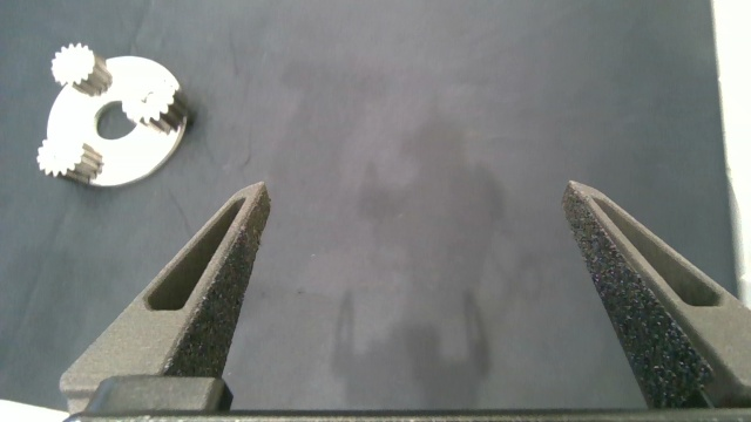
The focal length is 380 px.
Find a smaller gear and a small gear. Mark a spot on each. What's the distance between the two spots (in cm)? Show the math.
Smaller gear: pixel (155, 109), depth ≈ 35.0 cm
Small gear: pixel (79, 66), depth ≈ 36.6 cm
Offset across the image ≈ 9.6 cm
Depth offset = 36.6 − 35.0 = 1.6 cm
Total distance = √(offset across the image² + depth offset²) = √(9.6² + 1.6²) = 9.7 cm
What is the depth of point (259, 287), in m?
0.340
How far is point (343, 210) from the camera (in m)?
0.355
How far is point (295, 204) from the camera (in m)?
0.359
